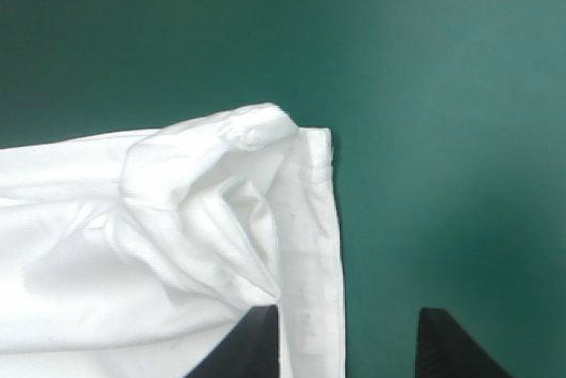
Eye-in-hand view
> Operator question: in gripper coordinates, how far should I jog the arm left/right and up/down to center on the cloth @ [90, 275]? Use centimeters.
left 12; down 5
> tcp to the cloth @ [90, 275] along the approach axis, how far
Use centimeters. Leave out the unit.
13
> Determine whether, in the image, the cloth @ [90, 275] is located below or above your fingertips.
above
